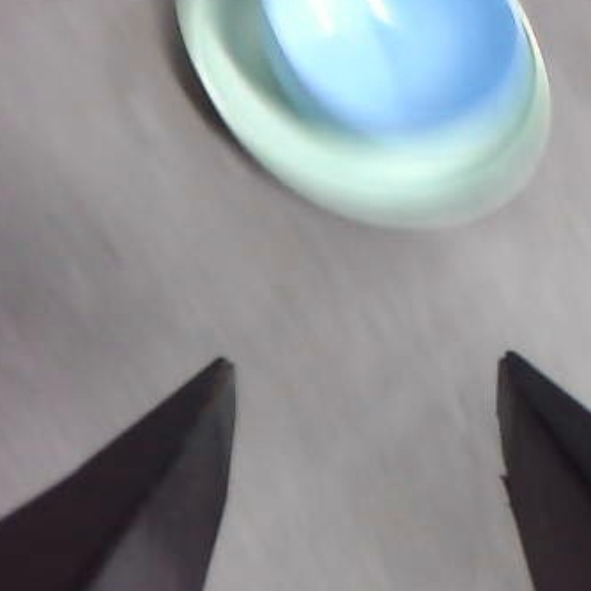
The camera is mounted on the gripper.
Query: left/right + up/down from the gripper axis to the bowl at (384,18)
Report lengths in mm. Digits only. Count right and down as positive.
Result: [+8, -2]
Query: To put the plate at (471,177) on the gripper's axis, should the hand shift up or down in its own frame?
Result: down
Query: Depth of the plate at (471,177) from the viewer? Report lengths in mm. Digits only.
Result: 436
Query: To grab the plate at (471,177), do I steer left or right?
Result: right
